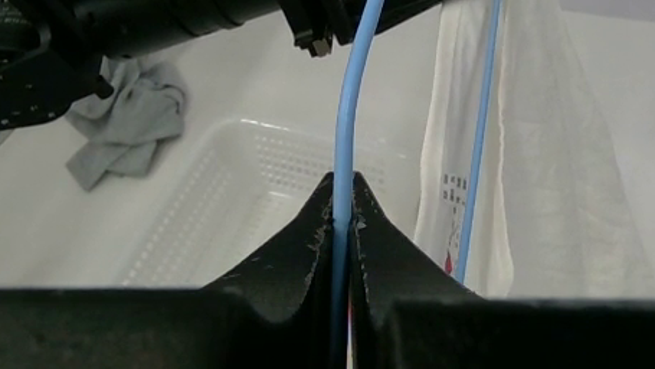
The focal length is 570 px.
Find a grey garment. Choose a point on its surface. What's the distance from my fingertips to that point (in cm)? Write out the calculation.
Where the fingertips would meet: at (341, 179), depth ≈ 14.9 cm
Grey garment: at (127, 126), depth ≈ 75.1 cm
Ahead = object depth - fingertip depth = 75.1 - 14.9 = 60.2 cm
Right of the fingertips ≈ -30.1 cm
Down from the fingertips ≈ 1.1 cm
Straight-line distance = √(ahead² + right² + down²) = √(60.2² + (-30.1)² + 1.1²) = 67.3 cm
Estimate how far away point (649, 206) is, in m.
0.634
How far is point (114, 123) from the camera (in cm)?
74.8
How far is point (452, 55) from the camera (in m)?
0.274
